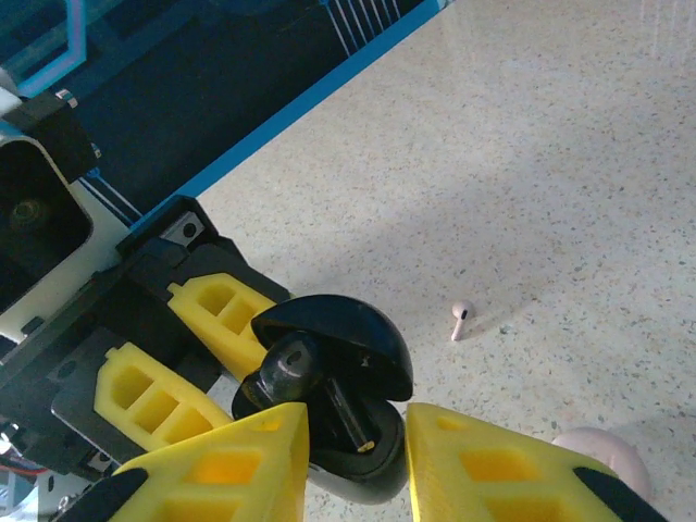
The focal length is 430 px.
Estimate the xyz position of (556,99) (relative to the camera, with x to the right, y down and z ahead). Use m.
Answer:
(0.212, -0.170, 0.433)

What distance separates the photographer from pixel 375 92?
0.591 meters

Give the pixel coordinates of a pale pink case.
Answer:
(604,458)

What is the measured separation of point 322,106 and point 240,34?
0.157 meters

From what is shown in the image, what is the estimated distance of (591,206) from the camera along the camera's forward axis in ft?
1.123

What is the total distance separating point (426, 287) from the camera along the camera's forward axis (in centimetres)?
36.0

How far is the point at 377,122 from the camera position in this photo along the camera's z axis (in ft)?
1.781

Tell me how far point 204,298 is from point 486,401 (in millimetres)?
218

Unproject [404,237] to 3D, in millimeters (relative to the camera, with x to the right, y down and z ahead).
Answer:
(52, -26, 404)

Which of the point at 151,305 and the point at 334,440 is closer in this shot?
the point at 334,440

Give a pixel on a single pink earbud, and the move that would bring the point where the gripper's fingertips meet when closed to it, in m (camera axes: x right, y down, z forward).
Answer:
(459, 318), offset (0.081, 0.005, 0.225)

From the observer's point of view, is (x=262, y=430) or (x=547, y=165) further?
(x=547, y=165)

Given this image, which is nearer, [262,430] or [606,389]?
[262,430]

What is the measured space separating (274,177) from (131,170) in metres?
0.241

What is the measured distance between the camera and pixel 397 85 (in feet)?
1.897

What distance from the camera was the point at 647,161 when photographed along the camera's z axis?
0.346 metres

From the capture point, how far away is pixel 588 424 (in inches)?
9.96

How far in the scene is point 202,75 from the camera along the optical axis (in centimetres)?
61.9

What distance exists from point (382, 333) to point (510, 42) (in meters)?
0.557
